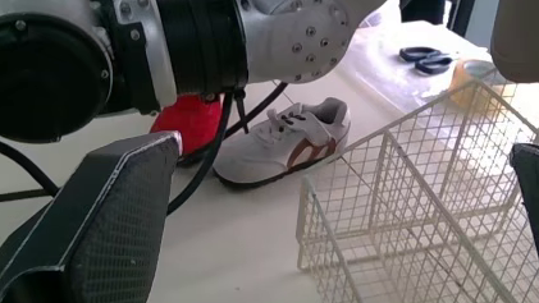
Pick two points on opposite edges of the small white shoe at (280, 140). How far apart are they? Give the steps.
Actual span ≈ 6.7 cm
Opposite edges: (269, 110), (293, 171)
Apparent span = √((293 - 269)² + (171 - 110)²) = 66 px
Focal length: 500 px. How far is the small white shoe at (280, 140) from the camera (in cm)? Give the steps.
Distance = focal length × actual span / apparent span = 500 × 6.7 / 66 = 50.8 cm
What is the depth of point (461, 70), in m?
0.68
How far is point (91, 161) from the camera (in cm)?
7.7
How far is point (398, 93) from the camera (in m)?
0.66
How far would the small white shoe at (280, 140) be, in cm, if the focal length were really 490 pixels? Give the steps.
Distance = focal length × actual span / apparent span = 490 × 6.7 / 66 = 49.7 cm
